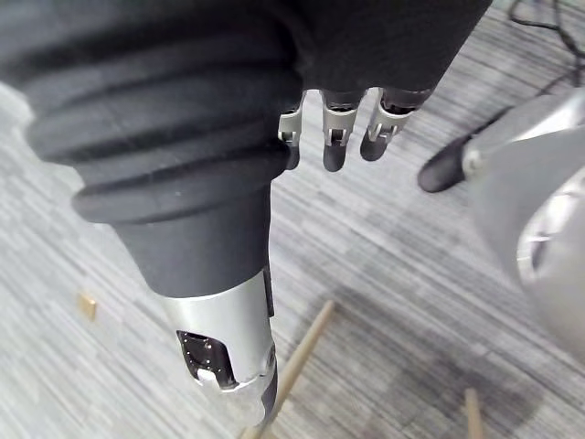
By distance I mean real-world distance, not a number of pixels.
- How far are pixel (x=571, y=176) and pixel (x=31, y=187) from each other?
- 1492 millimetres
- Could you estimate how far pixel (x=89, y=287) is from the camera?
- 1066 millimetres
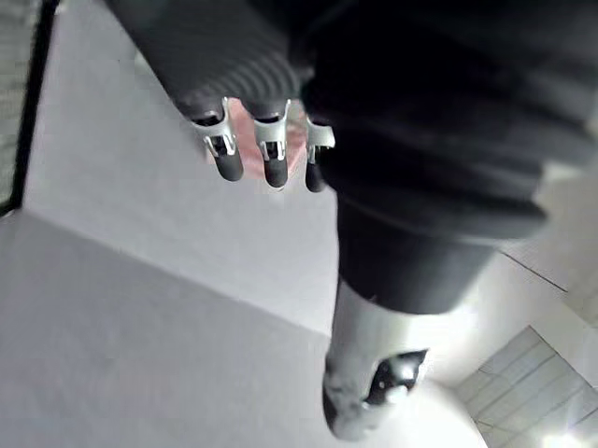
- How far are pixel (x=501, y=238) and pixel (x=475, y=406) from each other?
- 2112 millimetres
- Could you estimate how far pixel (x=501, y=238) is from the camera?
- 67 millimetres
